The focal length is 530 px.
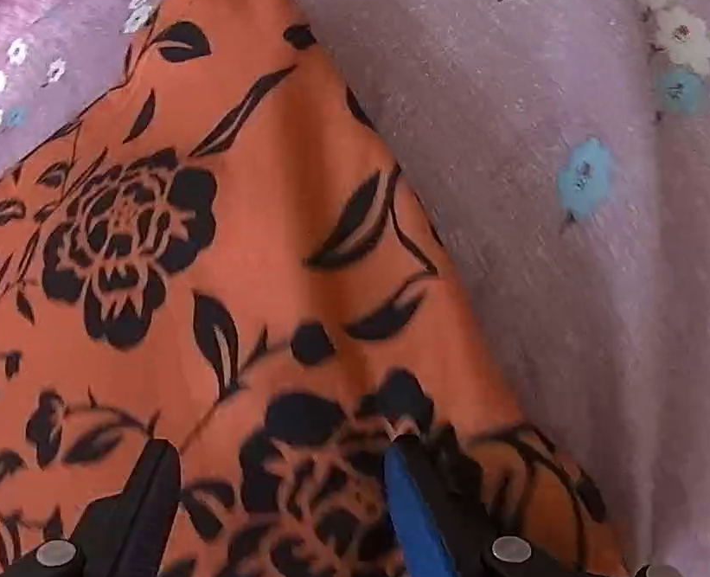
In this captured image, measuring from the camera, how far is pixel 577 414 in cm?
12.4

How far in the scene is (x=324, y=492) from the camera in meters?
0.11

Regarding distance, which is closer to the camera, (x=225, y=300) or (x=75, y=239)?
(x=225, y=300)

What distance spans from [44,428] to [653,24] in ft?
0.83

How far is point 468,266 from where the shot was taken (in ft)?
0.50

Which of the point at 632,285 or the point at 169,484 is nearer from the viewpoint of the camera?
the point at 169,484

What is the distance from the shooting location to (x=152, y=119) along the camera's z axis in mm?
188

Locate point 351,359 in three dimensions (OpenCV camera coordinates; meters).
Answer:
(-0.001, 0.017, 0.124)

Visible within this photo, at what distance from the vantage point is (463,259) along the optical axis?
0.15 meters

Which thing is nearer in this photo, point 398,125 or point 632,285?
point 632,285

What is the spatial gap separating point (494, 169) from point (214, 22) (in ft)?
0.38

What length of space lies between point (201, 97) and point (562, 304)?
137 mm

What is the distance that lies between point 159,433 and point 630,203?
148 millimetres

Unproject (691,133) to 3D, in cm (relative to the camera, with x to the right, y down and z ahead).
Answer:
(10.3, -4.7, 13.3)

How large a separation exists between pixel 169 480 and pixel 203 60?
148mm

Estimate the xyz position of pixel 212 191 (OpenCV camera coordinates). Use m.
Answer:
(-0.043, -0.030, 0.157)

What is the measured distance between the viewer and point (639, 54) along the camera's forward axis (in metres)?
0.14

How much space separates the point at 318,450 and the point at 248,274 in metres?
0.05

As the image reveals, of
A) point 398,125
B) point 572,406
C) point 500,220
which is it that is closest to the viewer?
point 572,406

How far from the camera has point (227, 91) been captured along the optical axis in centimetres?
17.0

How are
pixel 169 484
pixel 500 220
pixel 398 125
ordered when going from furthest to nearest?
pixel 398 125
pixel 500 220
pixel 169 484

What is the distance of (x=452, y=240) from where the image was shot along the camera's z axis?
6.13 inches

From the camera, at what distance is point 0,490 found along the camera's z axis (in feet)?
0.52
